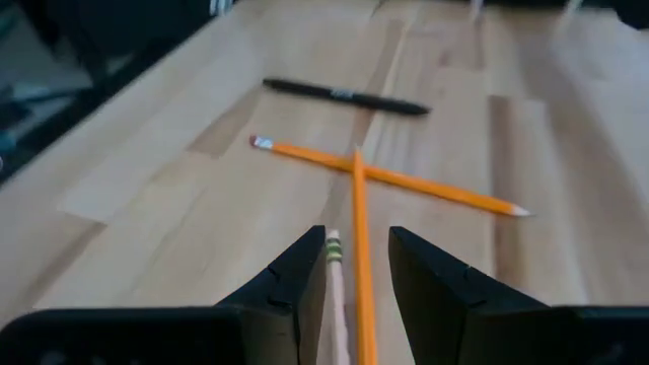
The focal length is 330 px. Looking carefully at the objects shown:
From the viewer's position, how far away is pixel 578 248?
17.8 cm

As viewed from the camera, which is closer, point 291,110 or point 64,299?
point 64,299

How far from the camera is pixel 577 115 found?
0.259 m

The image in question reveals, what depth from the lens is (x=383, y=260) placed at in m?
0.176

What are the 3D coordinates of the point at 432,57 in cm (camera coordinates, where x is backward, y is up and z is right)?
(-32.6, 12.5, 10.2)

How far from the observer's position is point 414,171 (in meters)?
0.221

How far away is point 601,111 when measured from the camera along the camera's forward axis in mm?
261

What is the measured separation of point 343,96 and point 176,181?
0.144 meters

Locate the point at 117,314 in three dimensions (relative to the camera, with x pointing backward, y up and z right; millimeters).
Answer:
(-34, -14, -23)

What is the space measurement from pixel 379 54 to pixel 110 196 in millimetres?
267

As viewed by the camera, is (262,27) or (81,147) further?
(262,27)

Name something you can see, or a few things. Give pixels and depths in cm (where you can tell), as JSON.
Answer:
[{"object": "wooden pencil", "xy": [333, 274]}, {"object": "orange pencil", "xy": [359, 218], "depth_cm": 19.5}, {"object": "black pen", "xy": [345, 96], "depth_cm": 27.2}]

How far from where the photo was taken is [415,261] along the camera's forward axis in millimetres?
81

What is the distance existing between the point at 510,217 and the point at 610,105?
0.539ft

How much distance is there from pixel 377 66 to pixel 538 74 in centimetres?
14.8

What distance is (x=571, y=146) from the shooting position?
0.234 m

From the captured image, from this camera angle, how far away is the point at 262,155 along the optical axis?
235 millimetres

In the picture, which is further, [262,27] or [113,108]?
[262,27]
